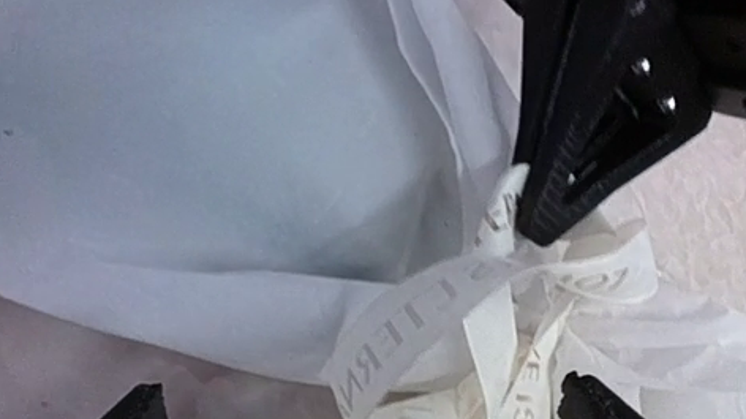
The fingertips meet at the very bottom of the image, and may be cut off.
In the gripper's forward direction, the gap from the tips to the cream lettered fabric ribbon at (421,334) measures 3.7 centimeters.
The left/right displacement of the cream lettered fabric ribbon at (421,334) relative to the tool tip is 1.5 centimeters to the right.
